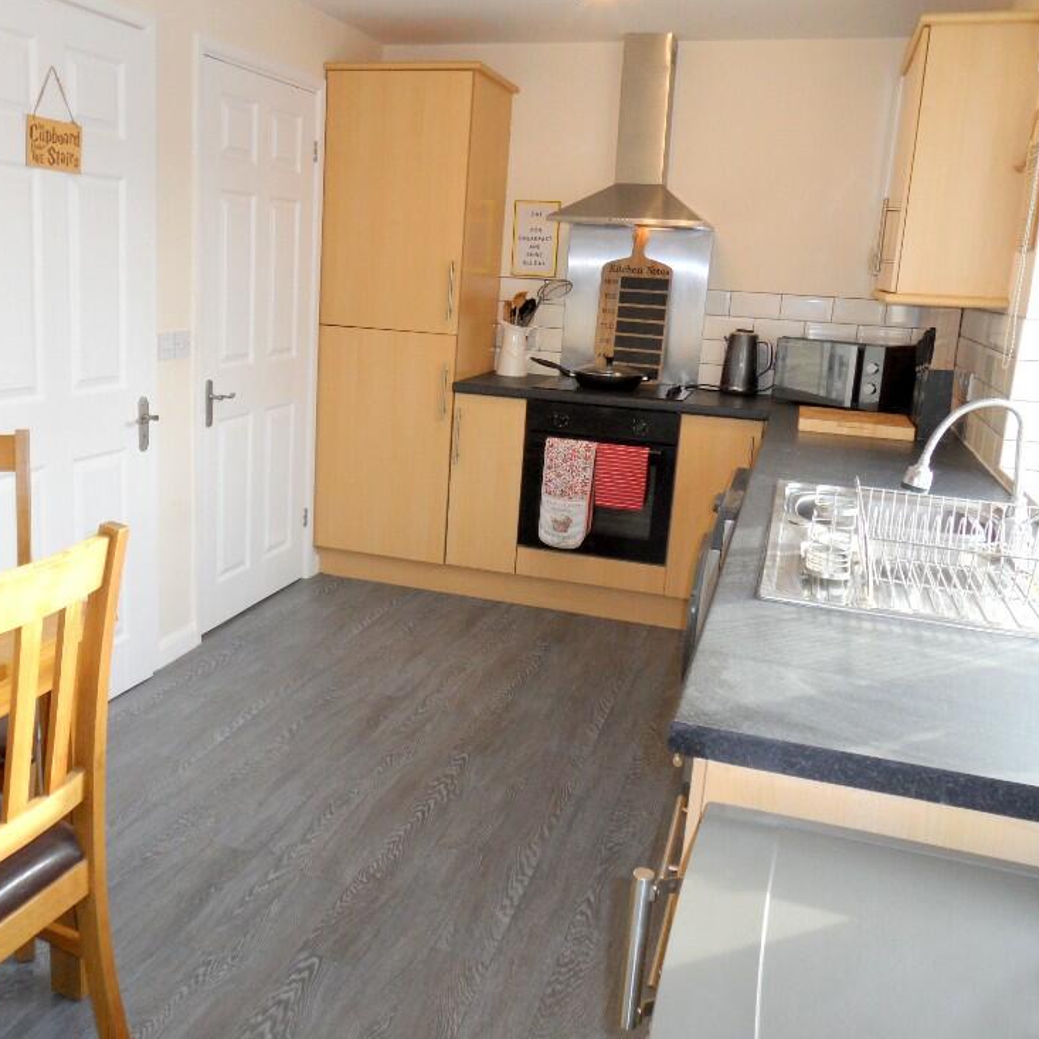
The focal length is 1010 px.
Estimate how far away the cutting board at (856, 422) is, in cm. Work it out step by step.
Edges: (797, 419), (915, 429)
Actual size ≈ 38.1 cm
Apparent size = sqrt((915 - 797)^2 + (429 - 419)^2) = 118 px
Distance from the camera = focal length * actual size / apparent size = 1010 * 38.1 / 118 = 326.1 cm
